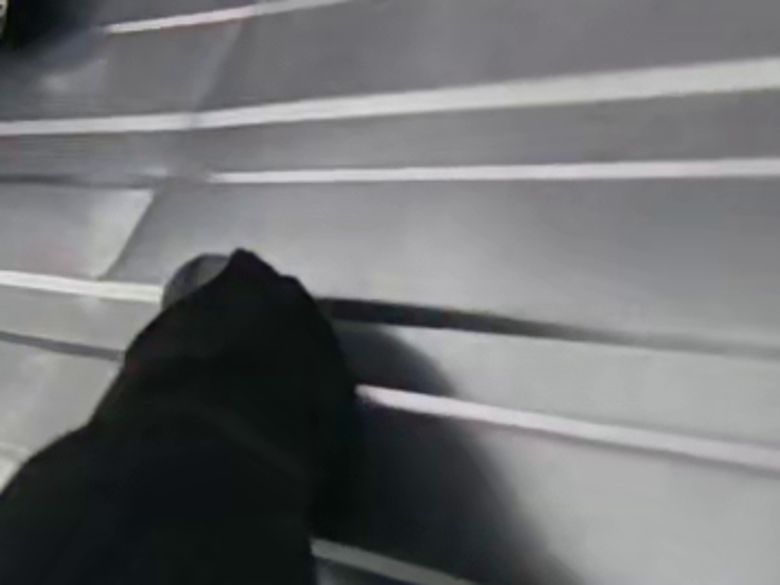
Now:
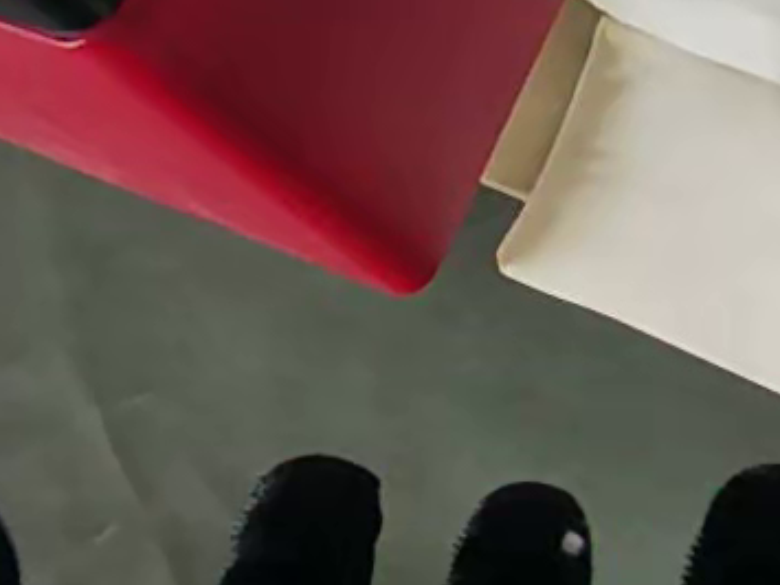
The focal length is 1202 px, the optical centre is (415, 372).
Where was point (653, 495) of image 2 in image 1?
out of view
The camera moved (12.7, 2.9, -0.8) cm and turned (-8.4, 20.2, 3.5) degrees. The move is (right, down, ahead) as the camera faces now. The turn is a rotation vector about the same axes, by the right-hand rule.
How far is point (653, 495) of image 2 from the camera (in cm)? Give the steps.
In image 1: out of view, so can't triangulate
Estimated depth ~ 60.4 cm
